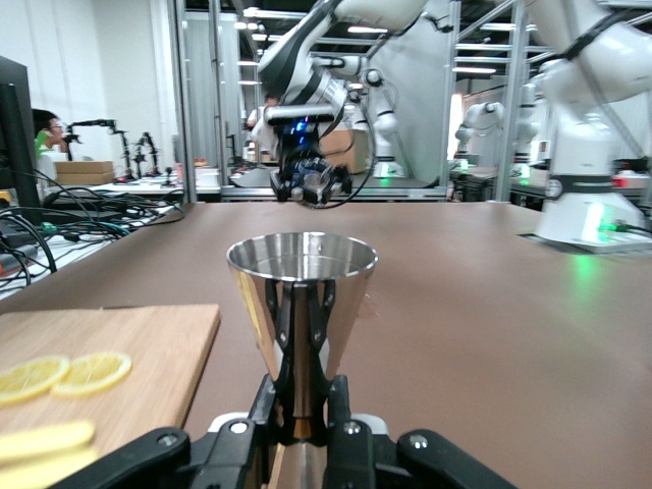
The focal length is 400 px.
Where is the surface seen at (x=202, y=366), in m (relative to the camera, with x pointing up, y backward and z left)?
(-0.109, -0.366, 0.118)

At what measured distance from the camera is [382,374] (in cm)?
36.2

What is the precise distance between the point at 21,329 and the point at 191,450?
0.404m

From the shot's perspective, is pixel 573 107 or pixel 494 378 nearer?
pixel 494 378

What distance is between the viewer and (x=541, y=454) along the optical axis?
0.875 ft

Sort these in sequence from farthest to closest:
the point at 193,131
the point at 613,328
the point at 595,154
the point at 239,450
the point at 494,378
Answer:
the point at 193,131 > the point at 595,154 > the point at 613,328 > the point at 494,378 > the point at 239,450

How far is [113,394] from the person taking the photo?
0.978 ft

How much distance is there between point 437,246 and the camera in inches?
33.30

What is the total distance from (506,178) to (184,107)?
121.4 cm

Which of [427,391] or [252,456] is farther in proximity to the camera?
[427,391]

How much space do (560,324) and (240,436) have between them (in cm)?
46.5

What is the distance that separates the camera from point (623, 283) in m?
0.611

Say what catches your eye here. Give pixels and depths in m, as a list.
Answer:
- cup (303, 296): 0.111 m

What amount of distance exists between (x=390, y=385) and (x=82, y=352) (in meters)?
0.281

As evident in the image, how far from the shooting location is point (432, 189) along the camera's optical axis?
2132 mm

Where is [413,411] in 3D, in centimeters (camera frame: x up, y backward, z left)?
(-12.9, -31.2, -6.6)

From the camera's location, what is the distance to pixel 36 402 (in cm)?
28.1

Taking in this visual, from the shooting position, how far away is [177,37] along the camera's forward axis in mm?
1344
